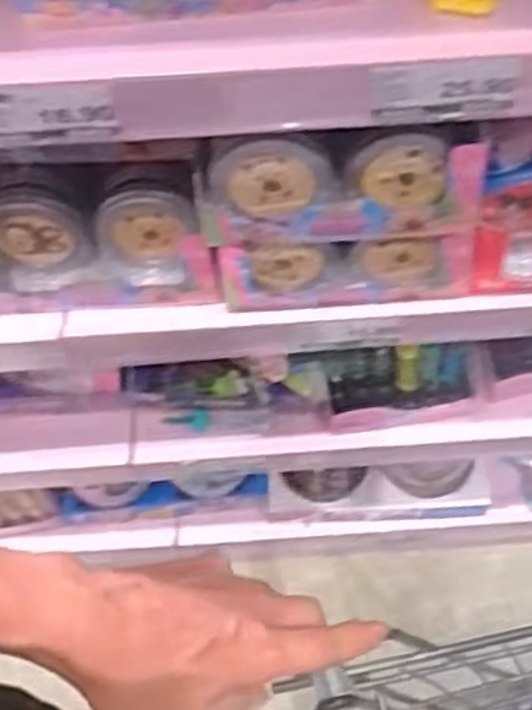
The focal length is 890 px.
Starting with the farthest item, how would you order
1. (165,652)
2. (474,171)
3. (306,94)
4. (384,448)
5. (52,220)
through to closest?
(384,448) → (52,220) → (474,171) → (306,94) → (165,652)

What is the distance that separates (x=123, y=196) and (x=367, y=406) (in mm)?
401

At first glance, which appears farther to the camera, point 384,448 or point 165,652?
point 384,448

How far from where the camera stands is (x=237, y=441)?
1.058m

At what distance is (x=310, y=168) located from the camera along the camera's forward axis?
2.204 feet

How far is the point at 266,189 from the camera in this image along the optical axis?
0.689 metres

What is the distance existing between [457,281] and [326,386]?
32.9 cm

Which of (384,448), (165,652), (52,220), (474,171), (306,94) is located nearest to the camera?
(165,652)

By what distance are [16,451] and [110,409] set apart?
0.120 metres

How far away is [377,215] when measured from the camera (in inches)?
26.72

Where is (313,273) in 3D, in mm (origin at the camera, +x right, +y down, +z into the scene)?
(42, -70, 779)

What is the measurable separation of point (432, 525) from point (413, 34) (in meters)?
0.856

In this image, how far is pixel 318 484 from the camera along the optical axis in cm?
125.7

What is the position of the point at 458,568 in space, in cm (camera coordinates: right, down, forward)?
(30.6, 34.0, 136.9)

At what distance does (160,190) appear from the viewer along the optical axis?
770 mm

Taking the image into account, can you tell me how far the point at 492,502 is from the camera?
1.295 meters

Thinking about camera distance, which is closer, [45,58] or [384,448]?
[45,58]

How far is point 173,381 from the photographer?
3.426 ft

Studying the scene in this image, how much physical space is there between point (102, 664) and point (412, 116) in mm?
387

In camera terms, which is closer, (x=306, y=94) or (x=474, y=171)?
(x=306, y=94)

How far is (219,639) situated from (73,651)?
0.066 metres

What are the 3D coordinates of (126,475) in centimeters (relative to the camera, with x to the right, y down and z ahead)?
(-16.3, 14.4, 105.3)

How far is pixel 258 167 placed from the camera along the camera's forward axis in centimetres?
67.2
